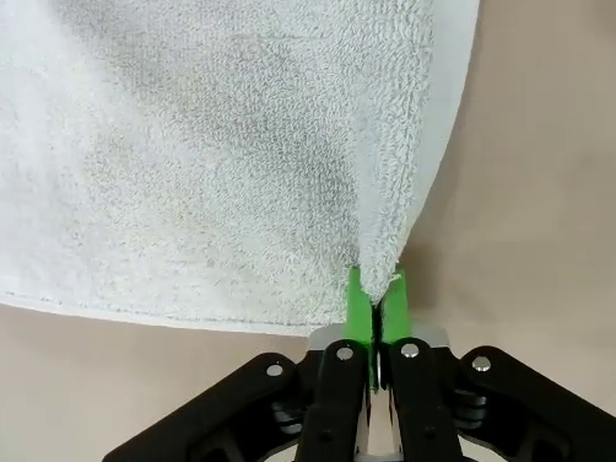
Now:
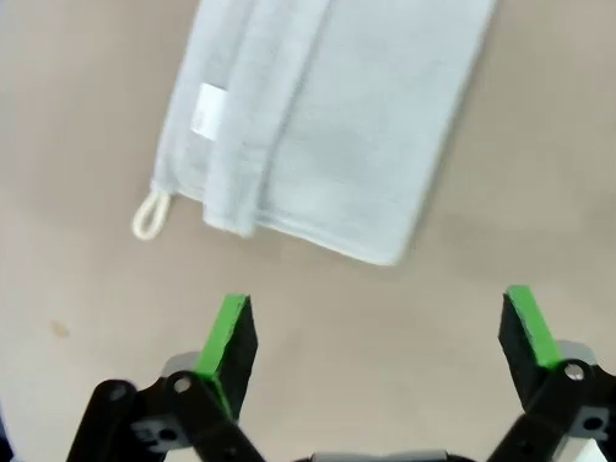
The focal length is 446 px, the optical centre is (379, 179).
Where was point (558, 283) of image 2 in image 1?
[463, 321]
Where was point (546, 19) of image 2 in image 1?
out of view
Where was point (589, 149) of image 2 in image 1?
[441, 62]
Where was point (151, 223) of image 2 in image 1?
out of view
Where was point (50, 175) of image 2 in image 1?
out of view
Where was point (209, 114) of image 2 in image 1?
out of view
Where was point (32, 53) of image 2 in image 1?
out of view
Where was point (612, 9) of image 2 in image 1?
out of view
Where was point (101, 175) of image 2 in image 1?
out of view
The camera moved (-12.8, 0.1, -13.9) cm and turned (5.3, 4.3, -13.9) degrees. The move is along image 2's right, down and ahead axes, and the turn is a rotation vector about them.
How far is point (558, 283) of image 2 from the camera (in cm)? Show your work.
In image 1: (463, 321)
Lens distortion: too large to triangulate
Depth by eye ≈ 30.5 cm
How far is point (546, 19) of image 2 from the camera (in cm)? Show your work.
In image 1: out of view, so can't triangulate
Depth by eye ≈ 26.0 cm
